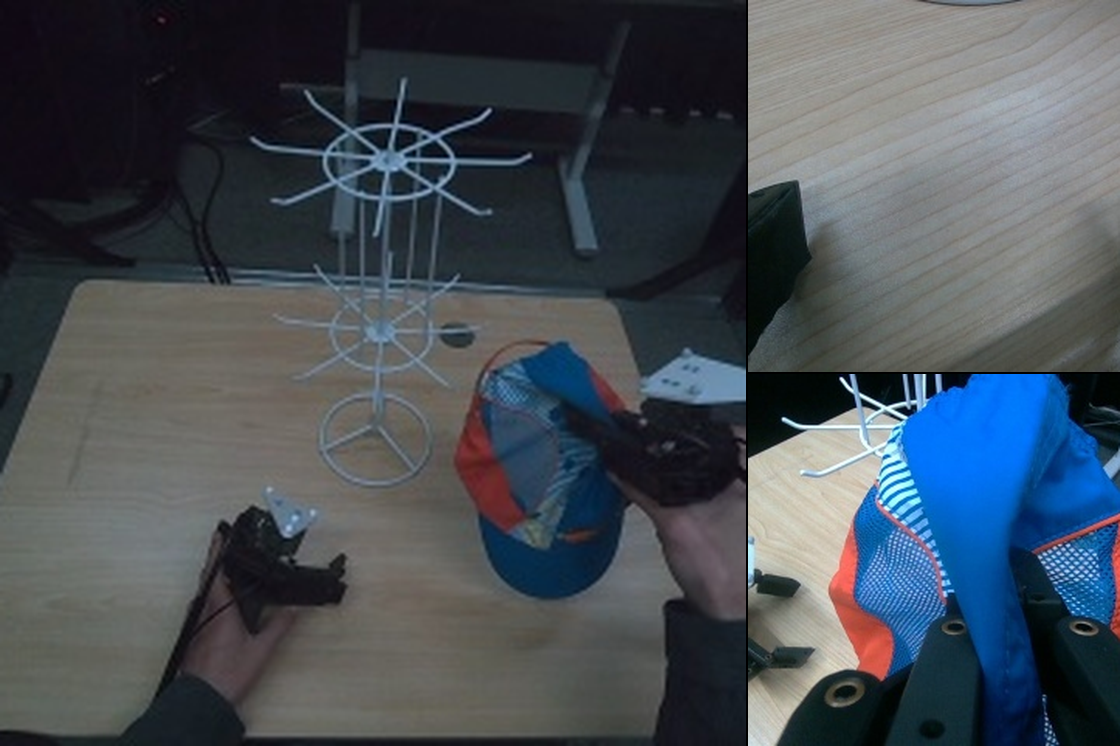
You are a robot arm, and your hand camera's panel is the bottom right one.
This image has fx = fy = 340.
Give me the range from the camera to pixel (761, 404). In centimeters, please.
132.6 centimeters
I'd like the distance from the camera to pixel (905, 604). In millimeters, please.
122 millimeters
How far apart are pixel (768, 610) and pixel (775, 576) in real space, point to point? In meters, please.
0.044 meters
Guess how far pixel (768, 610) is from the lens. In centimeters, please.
41.1 centimeters
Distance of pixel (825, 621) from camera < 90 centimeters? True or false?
true
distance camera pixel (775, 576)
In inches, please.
15.7 inches
